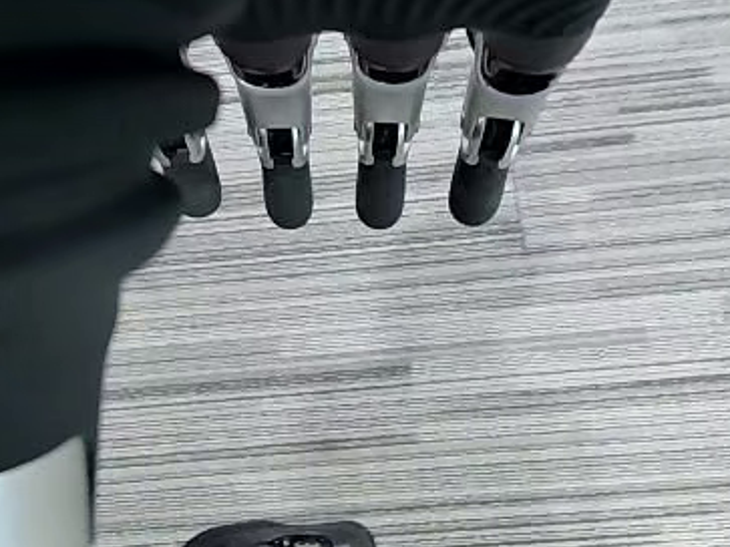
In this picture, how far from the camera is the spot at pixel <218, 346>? About 25.0in.
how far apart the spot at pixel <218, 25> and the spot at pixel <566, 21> approx 2.3in
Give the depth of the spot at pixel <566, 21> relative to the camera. Roughly 4.3in.
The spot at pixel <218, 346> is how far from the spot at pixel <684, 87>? 21.8in or so.
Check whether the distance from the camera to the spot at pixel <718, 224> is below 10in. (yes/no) no
